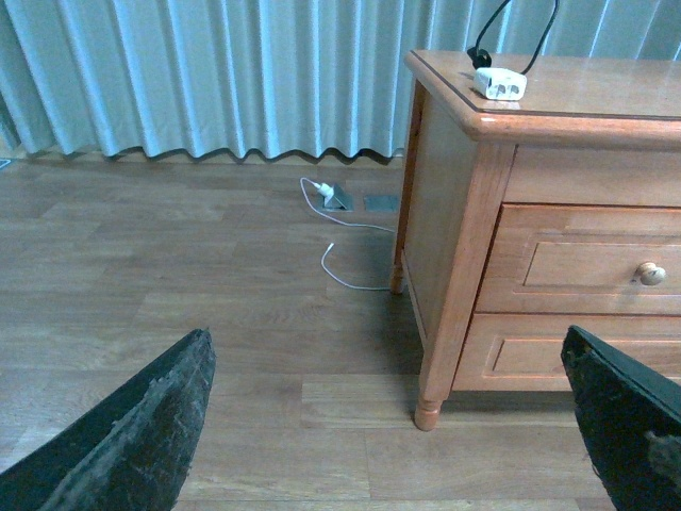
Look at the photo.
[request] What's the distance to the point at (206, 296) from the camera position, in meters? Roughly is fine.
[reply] About 0.96 meters.
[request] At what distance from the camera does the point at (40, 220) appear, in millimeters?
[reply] About 1206 millimeters.
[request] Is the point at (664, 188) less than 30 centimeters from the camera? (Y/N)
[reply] N.
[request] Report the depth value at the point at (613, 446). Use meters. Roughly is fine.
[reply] About 0.08 meters.
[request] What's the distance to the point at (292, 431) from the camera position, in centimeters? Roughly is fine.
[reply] About 68 centimeters.
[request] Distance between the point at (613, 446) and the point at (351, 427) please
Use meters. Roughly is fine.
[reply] About 0.65 meters.
